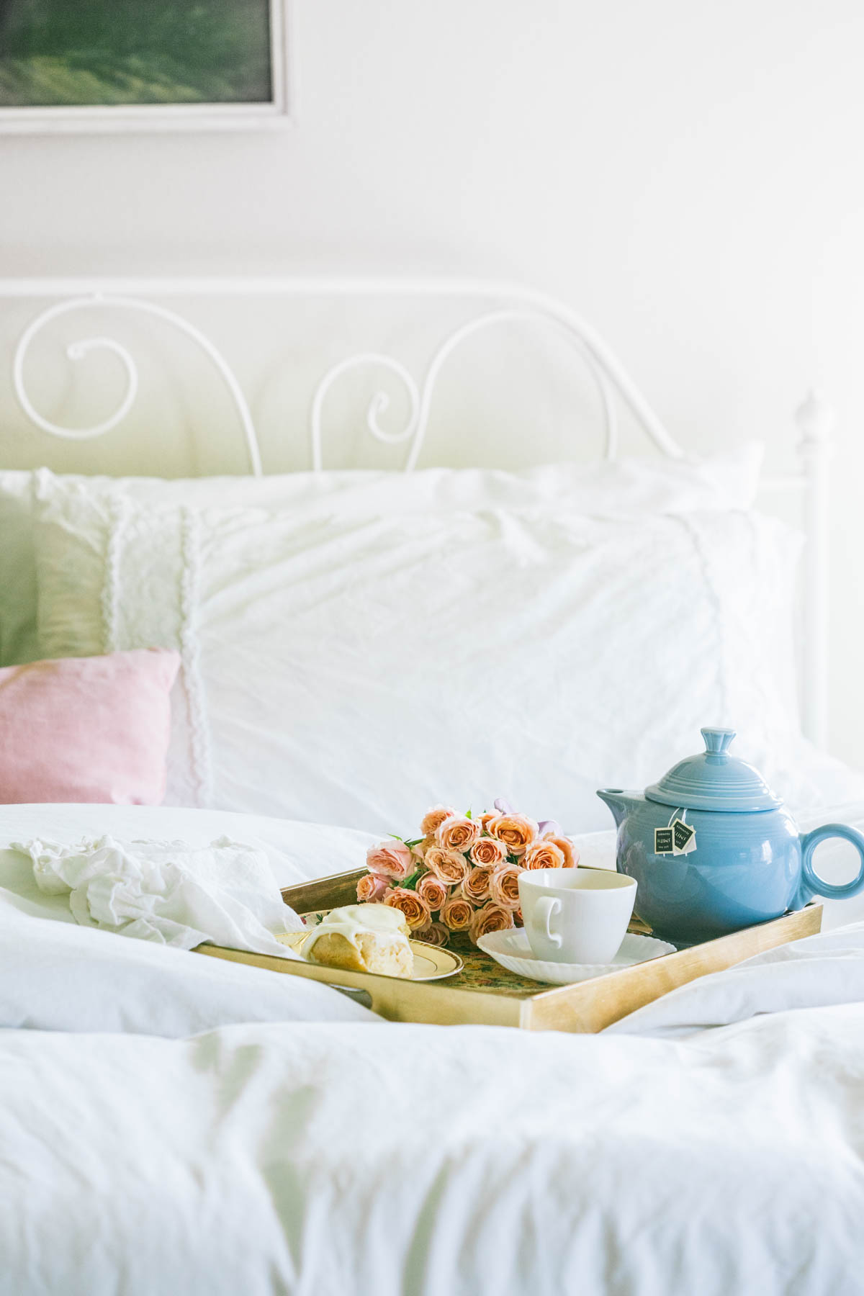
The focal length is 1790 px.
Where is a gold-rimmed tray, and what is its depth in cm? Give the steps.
Location: (523, 994)
Endpoints: (202, 952), (813, 932)
Span in pixels = √((813 - 202)² + (952 - 932)²) = 611 px
Actual span ≈ 42.3 cm
Depth = focal length × actual span / span in pixels = 1790 × 42.3 / 611 = 123.9 cm
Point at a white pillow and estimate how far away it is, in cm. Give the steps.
Location: (429, 644)
Endpoints: (40, 623), (792, 670)
Span in pixels = √((792 - 40)² + (670 - 623)²) = 753 px
Actual span ≈ 84.0 cm
Depth = focal length × actual span / span in pixels = 1790 × 84.0 / 753 = 199.7 cm
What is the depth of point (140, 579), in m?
2.01
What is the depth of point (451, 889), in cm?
138.9
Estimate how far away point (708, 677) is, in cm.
201.6
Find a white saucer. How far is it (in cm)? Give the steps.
Location: (565, 973)
Endpoints: (479, 947), (674, 952)
Span in pixels = √((674 - 479)² + (952 - 947)²) = 195 px
Actual span ≈ 14.4 cm
Depth = focal length × actual span / span in pixels = 1790 × 14.4 / 195 = 132.2 cm
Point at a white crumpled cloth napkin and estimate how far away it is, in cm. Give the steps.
Location: (167, 892)
Endpoints: (12, 848), (299, 920)
Span in pixels = √((299 - 12)² + (920 - 848)²) = 296 px
Actual span ≈ 21.8 cm
Depth = focal length × actual span / span in pixels = 1790 × 21.8 / 296 = 131.8 cm
